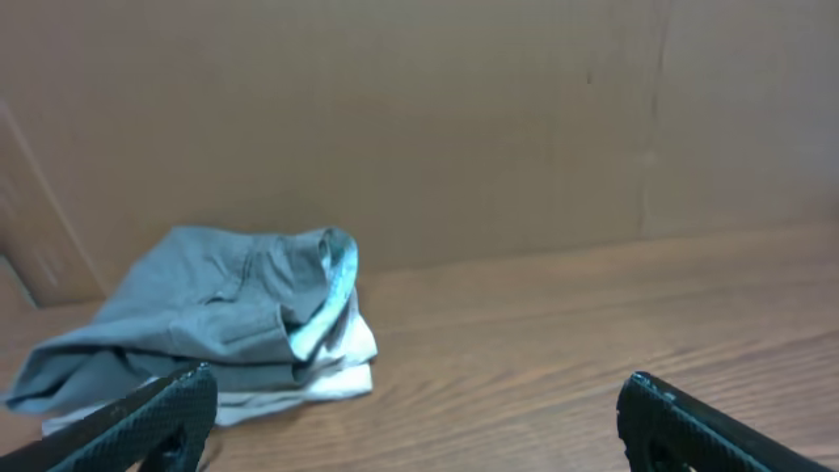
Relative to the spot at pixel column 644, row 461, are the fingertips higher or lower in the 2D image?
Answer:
higher
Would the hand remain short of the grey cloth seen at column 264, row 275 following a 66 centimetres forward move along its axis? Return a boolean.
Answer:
false
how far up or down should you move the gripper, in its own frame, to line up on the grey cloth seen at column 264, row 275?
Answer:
down 18.1 centimetres
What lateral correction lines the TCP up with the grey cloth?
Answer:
left 17.8 centimetres
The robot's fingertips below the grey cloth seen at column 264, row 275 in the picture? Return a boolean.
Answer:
true
